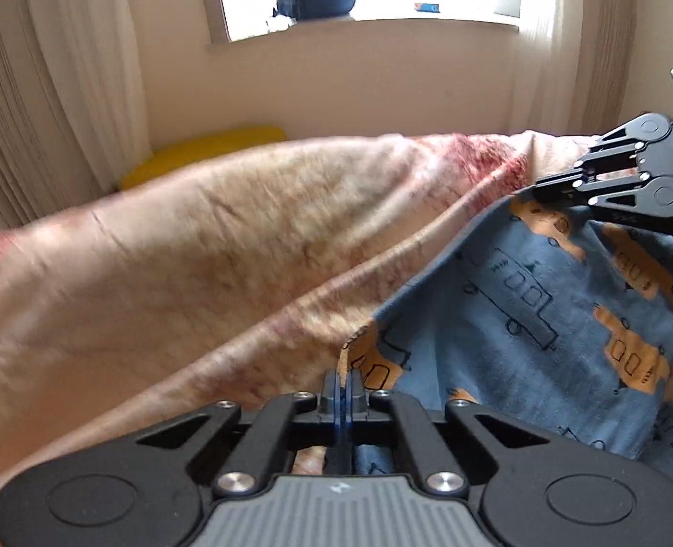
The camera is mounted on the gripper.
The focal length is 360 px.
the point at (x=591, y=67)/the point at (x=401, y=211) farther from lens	the point at (x=591, y=67)
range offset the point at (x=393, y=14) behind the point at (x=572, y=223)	950 millimetres
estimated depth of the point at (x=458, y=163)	327 millimetres
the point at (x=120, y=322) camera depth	225 millimetres
